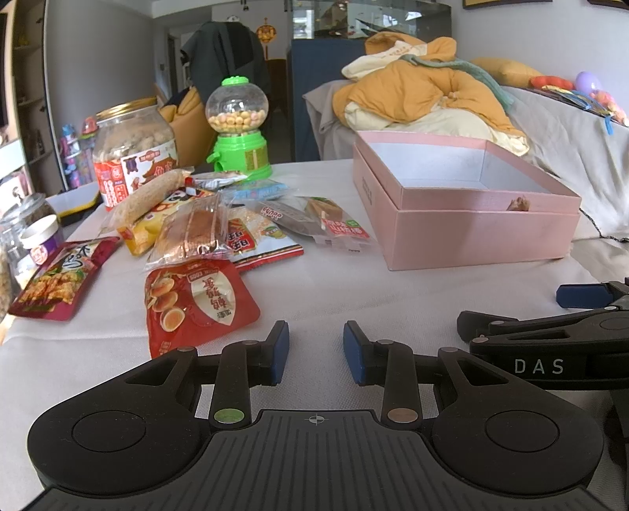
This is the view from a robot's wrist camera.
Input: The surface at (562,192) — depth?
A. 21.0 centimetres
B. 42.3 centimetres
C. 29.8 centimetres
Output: A.
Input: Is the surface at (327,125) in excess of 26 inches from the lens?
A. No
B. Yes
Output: B.
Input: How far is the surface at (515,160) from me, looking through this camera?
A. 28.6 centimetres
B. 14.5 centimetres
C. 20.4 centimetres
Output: A.
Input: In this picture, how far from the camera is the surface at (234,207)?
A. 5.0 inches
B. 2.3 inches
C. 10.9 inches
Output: C.
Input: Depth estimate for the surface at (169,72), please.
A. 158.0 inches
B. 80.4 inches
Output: A.
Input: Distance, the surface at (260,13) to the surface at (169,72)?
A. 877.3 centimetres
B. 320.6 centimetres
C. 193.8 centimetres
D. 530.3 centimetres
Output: C.
